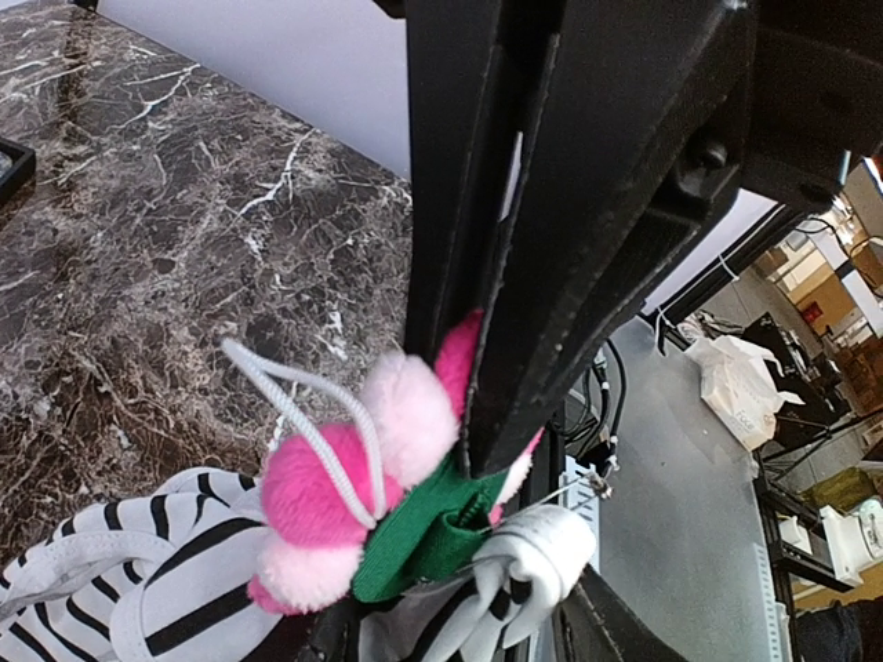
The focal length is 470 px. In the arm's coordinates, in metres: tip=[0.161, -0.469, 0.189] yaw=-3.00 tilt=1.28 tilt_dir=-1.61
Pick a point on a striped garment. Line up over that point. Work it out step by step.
Striped garment: at (77, 599)
Spot straight below the gripper: (448, 577)
Offset right in the picture ≈ -0.092 m
Offset up in the picture ≈ -0.012 m
Picture right, in the arm's axes = (cos(yaw), sin(yaw)) = (cos(-3.00), sin(-3.00)) = (-0.990, -0.141)
Picture up, in the arm's axes = (-sin(yaw), cos(yaw)) = (0.141, -0.990)
Move = offset right × picture right + offset up × picture up = -0.092 × (-0.990, -0.141) + (-0.012) × (0.141, -0.990) = (0.089, 0.025) m
Goal = tip + move = (0.161, -0.469) + (0.089, 0.025) = (0.250, -0.444) m
Length of the move = √(0.089² + 0.025²) = 0.092 m
Lined up before the move (within 0.02 m)? 0.092 ≥ 0.02, so no
